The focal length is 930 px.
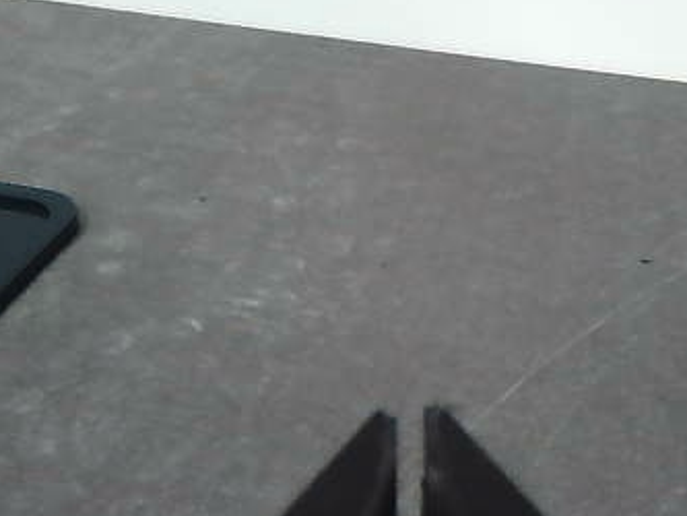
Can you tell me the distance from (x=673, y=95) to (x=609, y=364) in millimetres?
352

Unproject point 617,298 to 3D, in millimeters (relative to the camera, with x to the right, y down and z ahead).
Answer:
(127, 19, 424)

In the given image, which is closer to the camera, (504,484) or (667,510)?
(504,484)

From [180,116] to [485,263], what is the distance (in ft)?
0.751

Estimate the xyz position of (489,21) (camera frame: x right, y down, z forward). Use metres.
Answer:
(0.111, -0.180, 0.698)

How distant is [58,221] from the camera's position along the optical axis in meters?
0.437

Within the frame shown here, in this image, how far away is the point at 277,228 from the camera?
0.462m

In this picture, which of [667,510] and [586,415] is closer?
[667,510]

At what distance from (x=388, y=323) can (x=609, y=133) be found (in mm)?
274

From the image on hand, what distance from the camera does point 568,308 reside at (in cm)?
41.3

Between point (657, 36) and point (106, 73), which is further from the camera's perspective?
point (657, 36)

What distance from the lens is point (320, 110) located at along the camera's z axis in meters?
0.598

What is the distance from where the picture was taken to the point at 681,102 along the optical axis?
655 millimetres

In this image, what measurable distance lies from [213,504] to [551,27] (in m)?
0.502

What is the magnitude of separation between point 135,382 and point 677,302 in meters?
0.242

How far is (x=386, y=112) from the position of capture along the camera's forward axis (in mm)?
602

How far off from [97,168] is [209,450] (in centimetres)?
22.8

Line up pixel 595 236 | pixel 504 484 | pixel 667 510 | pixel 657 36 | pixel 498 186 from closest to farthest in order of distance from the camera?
pixel 504 484 → pixel 667 510 → pixel 595 236 → pixel 498 186 → pixel 657 36

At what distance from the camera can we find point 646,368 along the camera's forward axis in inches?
14.94

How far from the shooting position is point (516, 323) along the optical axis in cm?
40.2

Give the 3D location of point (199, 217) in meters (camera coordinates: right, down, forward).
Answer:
(-0.071, -0.020, 0.466)

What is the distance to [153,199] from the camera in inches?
18.90

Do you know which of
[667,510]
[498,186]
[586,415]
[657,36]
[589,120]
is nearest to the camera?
[667,510]
